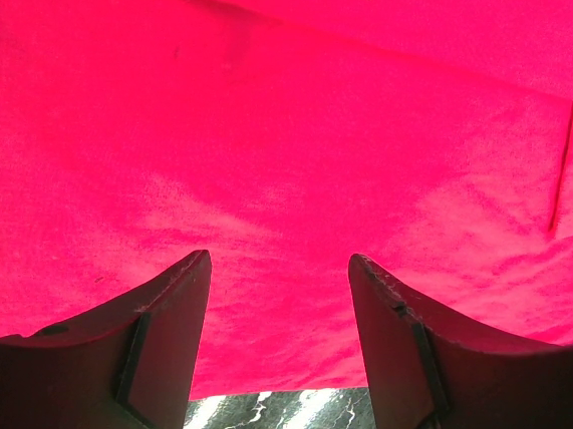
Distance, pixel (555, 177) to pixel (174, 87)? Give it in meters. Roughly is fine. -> About 0.24 meters.
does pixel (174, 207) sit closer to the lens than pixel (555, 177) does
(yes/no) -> Yes.
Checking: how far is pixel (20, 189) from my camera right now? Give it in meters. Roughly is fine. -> About 0.18 meters.
